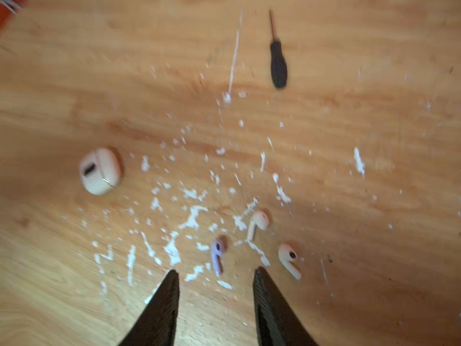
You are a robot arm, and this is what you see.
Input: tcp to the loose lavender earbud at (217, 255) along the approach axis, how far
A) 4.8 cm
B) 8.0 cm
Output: B)
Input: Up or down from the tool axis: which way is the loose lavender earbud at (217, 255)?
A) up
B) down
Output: B)
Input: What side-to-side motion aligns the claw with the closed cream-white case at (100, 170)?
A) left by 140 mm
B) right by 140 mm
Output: A)
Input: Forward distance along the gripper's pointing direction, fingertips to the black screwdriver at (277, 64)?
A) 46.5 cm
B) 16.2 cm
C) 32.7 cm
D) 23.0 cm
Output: D)
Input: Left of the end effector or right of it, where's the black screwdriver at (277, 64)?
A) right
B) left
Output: A)
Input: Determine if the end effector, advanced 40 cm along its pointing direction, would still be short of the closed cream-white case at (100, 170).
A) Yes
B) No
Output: B)
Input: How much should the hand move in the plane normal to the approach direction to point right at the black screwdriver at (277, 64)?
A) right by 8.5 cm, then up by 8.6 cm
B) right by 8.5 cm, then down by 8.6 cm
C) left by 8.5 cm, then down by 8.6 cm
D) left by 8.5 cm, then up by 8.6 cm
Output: A)
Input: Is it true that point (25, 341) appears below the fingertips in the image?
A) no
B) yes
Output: B)
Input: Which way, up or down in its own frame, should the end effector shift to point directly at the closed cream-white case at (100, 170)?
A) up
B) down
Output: B)
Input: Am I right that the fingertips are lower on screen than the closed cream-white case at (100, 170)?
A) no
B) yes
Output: B)
